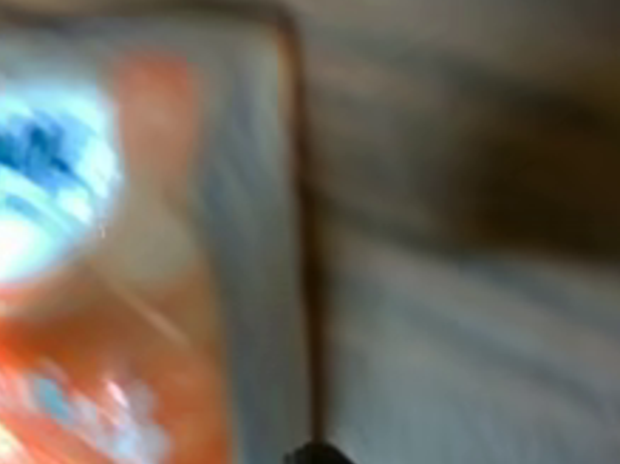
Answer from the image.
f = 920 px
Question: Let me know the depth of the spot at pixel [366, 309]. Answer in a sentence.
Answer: The estimated depth of the spot at pixel [366, 309] from the camera is 0.125 m.

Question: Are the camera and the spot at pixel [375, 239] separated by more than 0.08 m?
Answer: yes

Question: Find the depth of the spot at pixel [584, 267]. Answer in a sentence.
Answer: The spot at pixel [584, 267] lies at roughly 0.116 m from the camera.

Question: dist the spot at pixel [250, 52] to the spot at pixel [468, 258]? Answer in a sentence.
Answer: The vector from the spot at pixel [250, 52] to the spot at pixel [468, 258] has a length of 0.036 m.

